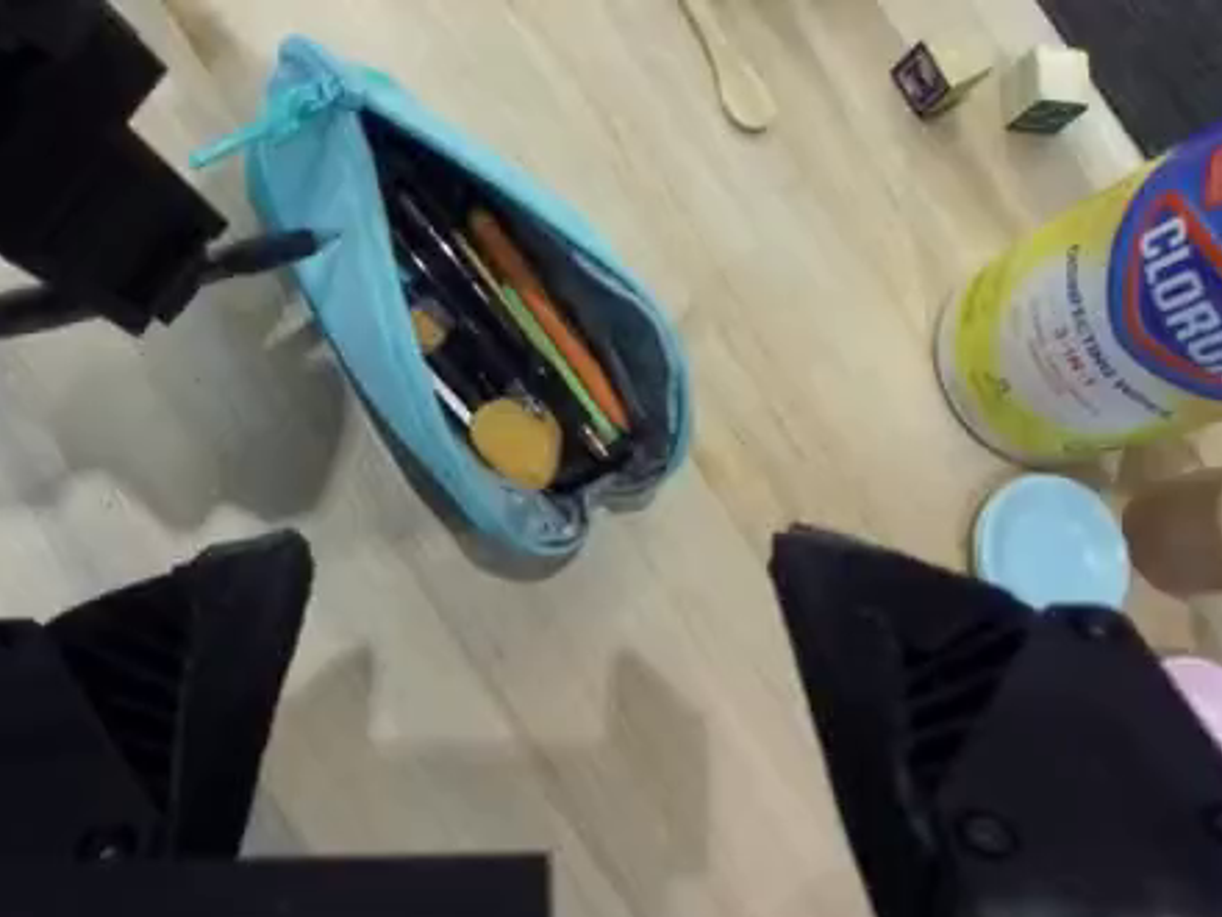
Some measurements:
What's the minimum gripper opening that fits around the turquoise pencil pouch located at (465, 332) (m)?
0.104 m.
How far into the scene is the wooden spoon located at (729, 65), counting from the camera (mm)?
504 mm.
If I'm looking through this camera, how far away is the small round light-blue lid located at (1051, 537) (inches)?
19.0 in.
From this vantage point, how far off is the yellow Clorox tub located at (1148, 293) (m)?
0.370 m.
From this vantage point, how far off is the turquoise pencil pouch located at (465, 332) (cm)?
42.4 cm.
